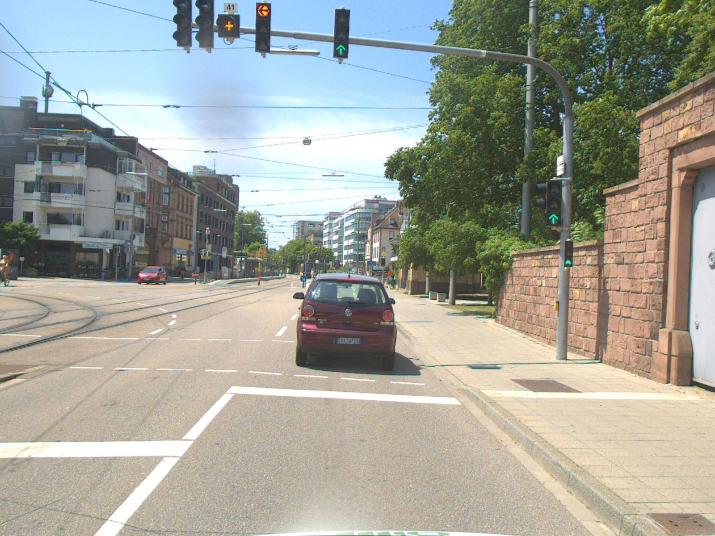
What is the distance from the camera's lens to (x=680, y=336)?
10.1m

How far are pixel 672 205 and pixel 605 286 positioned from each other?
2812 millimetres

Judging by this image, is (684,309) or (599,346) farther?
(599,346)

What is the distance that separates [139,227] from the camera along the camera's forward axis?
3115 inches

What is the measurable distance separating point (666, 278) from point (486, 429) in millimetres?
4557

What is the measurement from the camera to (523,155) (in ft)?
83.8

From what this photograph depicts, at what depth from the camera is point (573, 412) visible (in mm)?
7786

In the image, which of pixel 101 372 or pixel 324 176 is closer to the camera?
pixel 101 372

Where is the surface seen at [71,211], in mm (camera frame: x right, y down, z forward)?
(-27278, -5102, 68586)

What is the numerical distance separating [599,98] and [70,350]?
13788 mm

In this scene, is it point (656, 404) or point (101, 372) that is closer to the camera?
point (656, 404)

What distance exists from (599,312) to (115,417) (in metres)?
9.25

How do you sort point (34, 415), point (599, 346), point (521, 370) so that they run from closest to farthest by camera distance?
point (34, 415) < point (521, 370) < point (599, 346)

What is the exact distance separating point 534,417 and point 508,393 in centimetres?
173

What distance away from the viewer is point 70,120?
2822 inches

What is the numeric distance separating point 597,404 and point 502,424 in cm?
139

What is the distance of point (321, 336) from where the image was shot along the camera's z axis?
35.7ft

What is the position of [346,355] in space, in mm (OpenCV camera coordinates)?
(-156, 1263, 10928)

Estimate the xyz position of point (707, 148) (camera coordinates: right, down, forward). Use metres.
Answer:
(4.60, -1.50, 9.49)

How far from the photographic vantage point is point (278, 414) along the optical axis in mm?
7639

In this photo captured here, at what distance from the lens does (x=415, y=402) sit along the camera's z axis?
873cm

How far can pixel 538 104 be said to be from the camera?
1077 inches

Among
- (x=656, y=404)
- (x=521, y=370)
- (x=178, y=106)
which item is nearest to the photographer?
(x=656, y=404)
